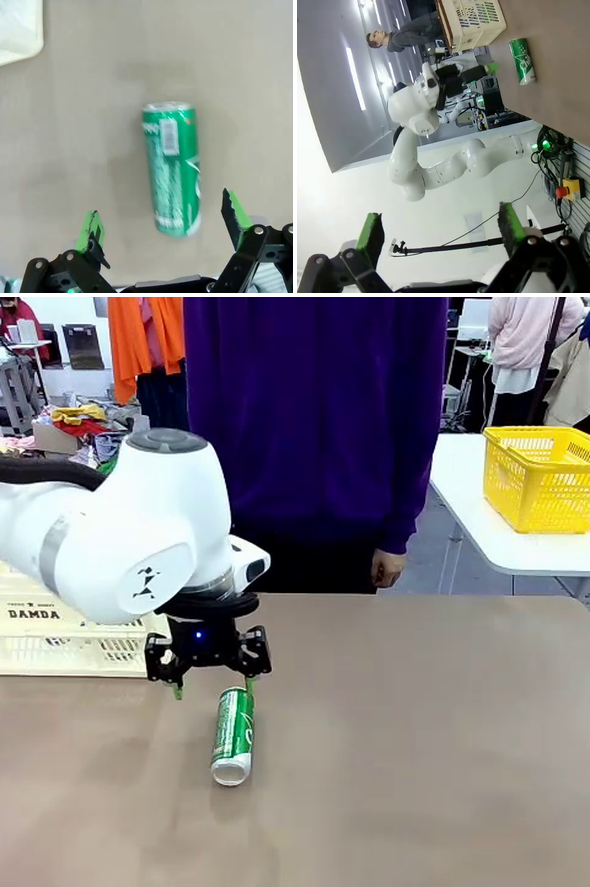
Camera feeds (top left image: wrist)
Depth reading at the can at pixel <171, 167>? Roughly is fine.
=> 19 cm.
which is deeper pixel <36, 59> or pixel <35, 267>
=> Pixel <36, 59>.
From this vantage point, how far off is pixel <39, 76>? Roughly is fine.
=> 22 cm.
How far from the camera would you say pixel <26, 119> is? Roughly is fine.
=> 23 cm.
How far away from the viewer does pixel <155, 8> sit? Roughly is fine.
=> 20 cm.
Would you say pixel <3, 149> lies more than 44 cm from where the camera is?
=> Nope.
